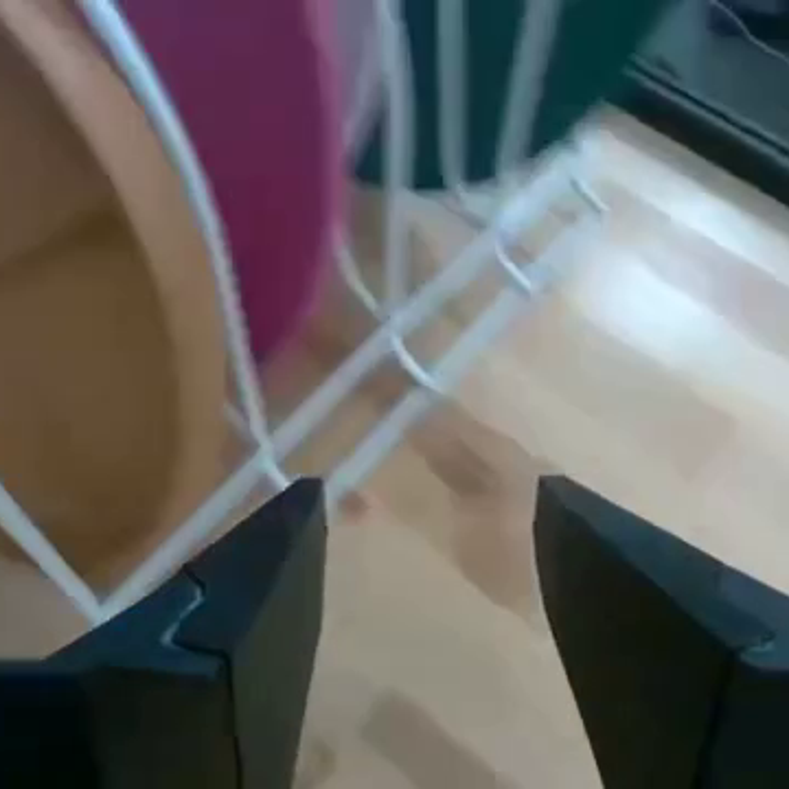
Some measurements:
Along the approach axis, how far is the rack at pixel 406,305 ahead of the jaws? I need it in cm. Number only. 21.2
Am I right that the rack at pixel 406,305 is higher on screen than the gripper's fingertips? Yes.
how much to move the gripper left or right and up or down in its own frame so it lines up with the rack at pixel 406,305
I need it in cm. left by 0.2 and down by 2.0
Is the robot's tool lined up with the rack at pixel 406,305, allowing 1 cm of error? No.
